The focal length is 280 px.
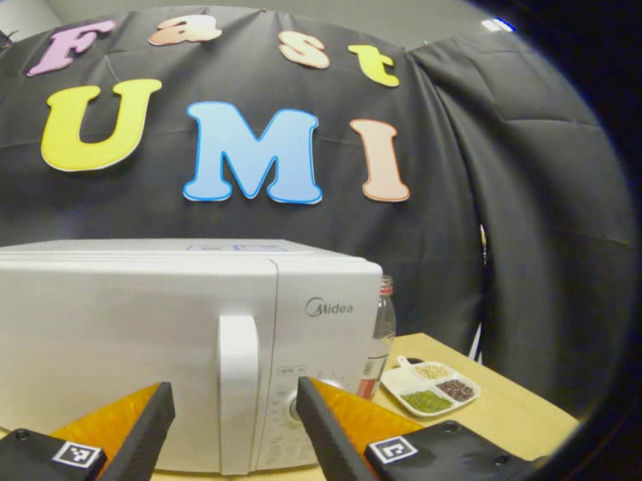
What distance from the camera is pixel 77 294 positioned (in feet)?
0.381

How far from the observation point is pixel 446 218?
91.5 cm

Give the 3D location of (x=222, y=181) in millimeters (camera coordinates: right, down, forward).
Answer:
(-233, -170, 626)

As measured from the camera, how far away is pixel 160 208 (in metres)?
0.548

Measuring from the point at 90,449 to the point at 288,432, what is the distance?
0.173 meters

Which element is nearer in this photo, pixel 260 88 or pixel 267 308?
pixel 267 308

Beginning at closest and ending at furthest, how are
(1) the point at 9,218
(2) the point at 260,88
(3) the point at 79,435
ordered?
1. (3) the point at 79,435
2. (1) the point at 9,218
3. (2) the point at 260,88

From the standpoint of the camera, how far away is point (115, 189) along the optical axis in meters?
0.496

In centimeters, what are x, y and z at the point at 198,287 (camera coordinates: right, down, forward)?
(-7.1, 3.1, 14.5)

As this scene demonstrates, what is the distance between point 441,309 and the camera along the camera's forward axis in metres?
0.891

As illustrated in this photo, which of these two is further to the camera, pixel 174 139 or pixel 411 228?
pixel 411 228

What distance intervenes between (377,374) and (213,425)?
0.765 feet

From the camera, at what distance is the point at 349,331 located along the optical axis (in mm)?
181

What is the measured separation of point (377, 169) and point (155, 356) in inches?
32.51

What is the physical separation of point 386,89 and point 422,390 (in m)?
1.104

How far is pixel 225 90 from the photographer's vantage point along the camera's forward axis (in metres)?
0.654

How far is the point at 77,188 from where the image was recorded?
442mm

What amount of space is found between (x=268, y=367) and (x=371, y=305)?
8.5 cm

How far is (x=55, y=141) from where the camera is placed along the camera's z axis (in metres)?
0.404

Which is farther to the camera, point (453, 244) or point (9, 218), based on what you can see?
point (453, 244)

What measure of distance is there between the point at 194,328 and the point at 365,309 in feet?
0.379

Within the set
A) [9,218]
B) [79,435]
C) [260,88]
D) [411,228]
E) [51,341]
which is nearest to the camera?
[79,435]

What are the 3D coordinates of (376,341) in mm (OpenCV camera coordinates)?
(75, 132, 306)
